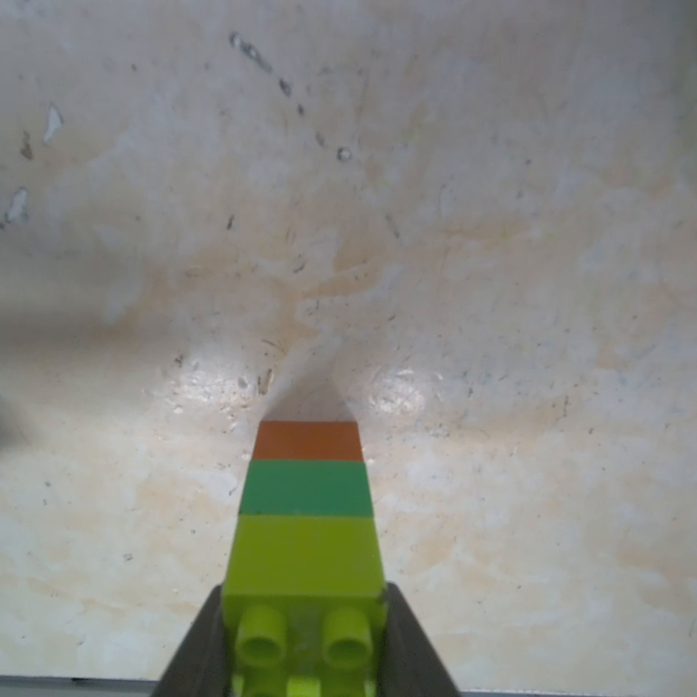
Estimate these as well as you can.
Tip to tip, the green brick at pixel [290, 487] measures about 3 centimeters.
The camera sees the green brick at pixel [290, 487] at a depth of 9 centimeters.
